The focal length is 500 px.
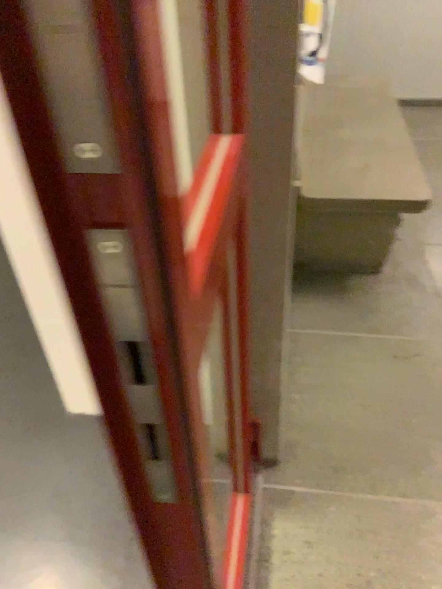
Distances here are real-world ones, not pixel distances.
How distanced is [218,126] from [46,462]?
1.28m

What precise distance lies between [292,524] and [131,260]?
127 centimetres

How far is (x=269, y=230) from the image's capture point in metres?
1.03

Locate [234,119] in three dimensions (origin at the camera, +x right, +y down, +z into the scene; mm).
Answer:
(22, -253, 744)

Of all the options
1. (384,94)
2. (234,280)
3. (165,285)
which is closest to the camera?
(165,285)

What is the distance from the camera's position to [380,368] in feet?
5.98

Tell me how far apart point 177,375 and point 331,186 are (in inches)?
68.2

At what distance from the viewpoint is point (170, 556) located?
1.95 ft

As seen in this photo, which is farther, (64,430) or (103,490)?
(64,430)

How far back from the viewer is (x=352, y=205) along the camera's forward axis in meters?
1.96

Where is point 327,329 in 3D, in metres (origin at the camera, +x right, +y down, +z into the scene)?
(0.43, 0.17, 2.01)

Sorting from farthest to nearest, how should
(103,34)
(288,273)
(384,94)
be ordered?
1. (384,94)
2. (288,273)
3. (103,34)

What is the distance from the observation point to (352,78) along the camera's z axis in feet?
10.5

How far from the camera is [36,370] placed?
1.89 m

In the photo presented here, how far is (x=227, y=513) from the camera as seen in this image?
4.24 ft

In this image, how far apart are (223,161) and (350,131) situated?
1.98 meters

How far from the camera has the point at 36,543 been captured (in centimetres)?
137

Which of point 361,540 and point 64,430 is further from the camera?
point 64,430

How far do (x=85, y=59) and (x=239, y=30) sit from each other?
50 cm

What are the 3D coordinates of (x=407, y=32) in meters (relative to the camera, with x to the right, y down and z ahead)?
(1.41, -1.93, 3.73)

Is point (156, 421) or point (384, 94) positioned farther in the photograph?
point (384, 94)

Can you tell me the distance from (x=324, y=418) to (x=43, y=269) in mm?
1009

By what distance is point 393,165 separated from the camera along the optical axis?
6.96ft
